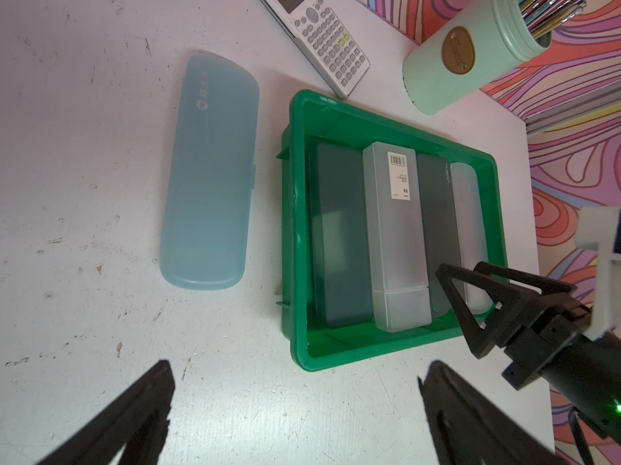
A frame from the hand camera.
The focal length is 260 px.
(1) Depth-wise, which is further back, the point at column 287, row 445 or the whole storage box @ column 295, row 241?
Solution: point at column 287, row 445
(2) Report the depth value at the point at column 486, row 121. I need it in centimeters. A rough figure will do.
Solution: 58
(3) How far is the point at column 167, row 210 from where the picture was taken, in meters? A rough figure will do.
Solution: 0.23
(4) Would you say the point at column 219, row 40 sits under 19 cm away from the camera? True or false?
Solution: False
